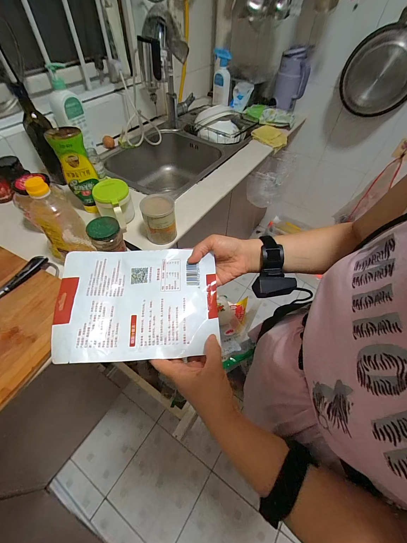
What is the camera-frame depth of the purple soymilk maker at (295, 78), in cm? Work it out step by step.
Edge pixels: (300, 45), (283, 110)
Real size across the line of sight ≈ 31.7 cm
Apparent size = √((300 − 283)² + (110 − 45)²) = 67 px
Focal length ≈ 230 px
Depth = focal length × real size ÷ apparent size = 230 × 31.7 ÷ 67 = 108.8 cm
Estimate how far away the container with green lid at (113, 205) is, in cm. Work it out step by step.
Edge pixels: (104, 178), (124, 231)
Real size across the line of sight ≈ 15.9 cm
Apparent size = √((124 − 104)² + (231 − 178)²) = 57 px
Depth = focal length × real size ÷ apparent size = 230 × 15.9 ÷ 57 = 64.2 cm
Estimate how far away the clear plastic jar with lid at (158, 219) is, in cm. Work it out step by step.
Edge pixels: (158, 194), (158, 245)
Real size across the line of sight ≈ 13.6 cm
Apparent size = 245 − 194 = 51 px
Depth = focal length × real size ÷ apparent size = 230 × 13.6 ÷ 51 = 61.3 cm
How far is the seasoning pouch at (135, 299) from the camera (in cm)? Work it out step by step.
Edge pixels: (55, 307), (217, 304)
Real size across the line of sight ≈ 25.2 cm
Apparent size = √((217 − 55)² + (307 − 304)²) = 162 px
Depth = focal length × real size ÷ apparent size = 230 × 25.2 ÷ 162 = 35.8 cm
